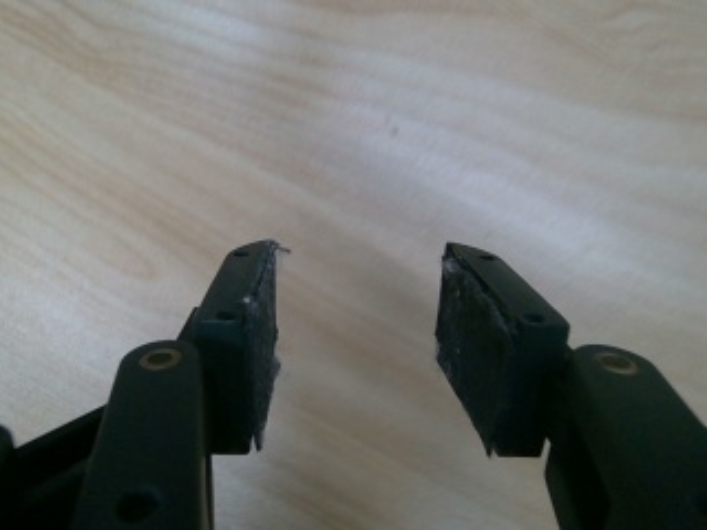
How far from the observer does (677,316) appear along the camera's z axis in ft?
0.538

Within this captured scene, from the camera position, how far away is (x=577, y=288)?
0.162 metres

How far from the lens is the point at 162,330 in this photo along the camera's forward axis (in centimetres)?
15.1

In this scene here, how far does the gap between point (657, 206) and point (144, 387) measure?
0.170 m

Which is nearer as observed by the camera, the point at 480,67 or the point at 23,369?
the point at 23,369

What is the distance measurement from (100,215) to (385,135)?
0.098 metres

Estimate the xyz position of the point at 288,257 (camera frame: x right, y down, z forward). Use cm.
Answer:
(-2.2, -0.3, 15.6)

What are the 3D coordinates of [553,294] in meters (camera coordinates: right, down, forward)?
(0.065, 0.010, 0.161)

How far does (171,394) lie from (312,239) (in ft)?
0.326

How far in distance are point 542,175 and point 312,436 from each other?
0.375 feet

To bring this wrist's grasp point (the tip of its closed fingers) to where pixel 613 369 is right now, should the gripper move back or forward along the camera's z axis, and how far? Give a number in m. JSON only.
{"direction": "back", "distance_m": 0.041}

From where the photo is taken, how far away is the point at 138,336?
15.0cm

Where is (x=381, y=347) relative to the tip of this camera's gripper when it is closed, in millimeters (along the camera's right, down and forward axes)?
(8, 20, 43)

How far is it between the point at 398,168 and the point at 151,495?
0.432ft

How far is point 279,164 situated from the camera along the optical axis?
159 millimetres

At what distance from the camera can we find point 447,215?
161mm

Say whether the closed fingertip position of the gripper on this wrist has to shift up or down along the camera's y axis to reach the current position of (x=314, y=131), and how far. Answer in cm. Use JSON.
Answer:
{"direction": "up", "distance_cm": 5.1}

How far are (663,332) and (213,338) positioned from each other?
0.152 metres

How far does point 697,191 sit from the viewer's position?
16.9cm

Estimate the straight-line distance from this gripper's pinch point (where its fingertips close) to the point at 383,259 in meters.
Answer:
0.047

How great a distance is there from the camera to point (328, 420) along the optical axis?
0.499 ft

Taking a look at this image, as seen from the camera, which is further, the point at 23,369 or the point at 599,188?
the point at 599,188

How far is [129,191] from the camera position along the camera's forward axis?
0.505 feet

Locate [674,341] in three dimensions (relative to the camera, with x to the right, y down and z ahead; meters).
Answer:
(0.104, 0.025, 0.163)

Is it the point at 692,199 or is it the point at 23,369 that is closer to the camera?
the point at 23,369
